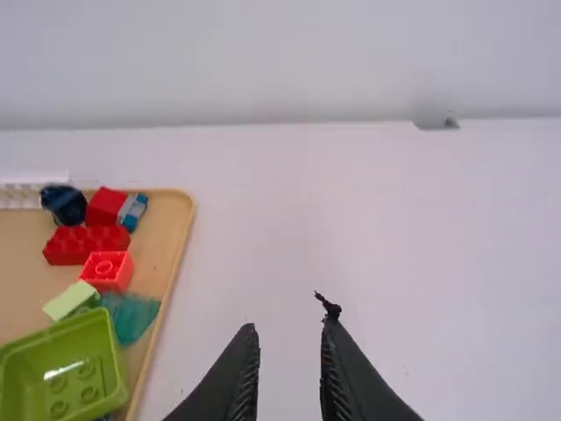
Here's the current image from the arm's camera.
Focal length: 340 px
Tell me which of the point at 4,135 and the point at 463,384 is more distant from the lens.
The point at 4,135
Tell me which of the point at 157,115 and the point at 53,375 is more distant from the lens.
The point at 157,115
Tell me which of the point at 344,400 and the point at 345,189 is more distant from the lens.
The point at 345,189
